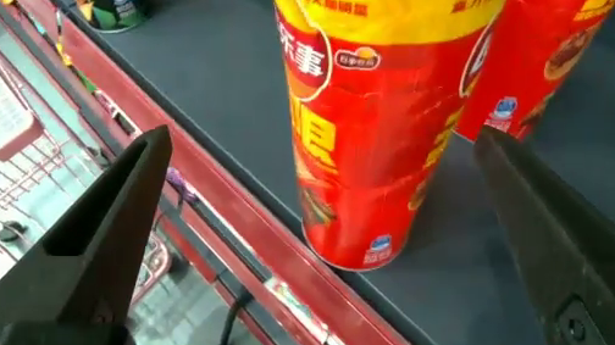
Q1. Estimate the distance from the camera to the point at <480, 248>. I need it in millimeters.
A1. 249 mm or so.

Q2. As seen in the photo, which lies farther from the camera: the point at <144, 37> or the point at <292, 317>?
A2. The point at <292, 317> is farther.

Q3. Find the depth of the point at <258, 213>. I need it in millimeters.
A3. Looks like 272 mm.

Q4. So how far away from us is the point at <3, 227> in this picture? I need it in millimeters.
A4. 1258 mm.

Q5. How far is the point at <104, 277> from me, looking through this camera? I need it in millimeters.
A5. 80 mm or so.

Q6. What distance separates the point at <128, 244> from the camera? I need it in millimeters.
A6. 92 mm.

